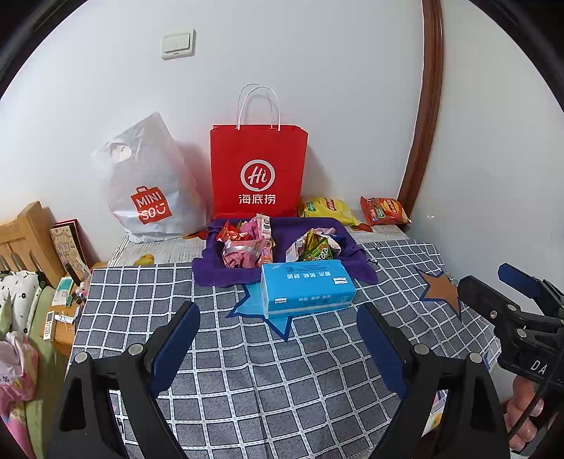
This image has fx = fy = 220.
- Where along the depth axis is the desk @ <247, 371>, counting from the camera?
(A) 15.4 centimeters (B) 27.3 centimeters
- B
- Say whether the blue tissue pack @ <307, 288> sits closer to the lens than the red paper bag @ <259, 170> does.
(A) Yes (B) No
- A
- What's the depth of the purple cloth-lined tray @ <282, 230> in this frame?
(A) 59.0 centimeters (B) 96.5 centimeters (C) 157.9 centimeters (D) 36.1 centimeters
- A
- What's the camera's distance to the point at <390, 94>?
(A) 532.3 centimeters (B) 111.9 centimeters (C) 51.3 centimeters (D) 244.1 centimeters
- C
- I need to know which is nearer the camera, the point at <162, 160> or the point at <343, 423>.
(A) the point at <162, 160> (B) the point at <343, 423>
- B
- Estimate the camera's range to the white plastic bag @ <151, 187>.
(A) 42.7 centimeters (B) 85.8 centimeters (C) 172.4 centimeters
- A
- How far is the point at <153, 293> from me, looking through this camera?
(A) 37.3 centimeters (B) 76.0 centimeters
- A
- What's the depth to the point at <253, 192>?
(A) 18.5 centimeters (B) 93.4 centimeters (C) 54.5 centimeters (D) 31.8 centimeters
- C
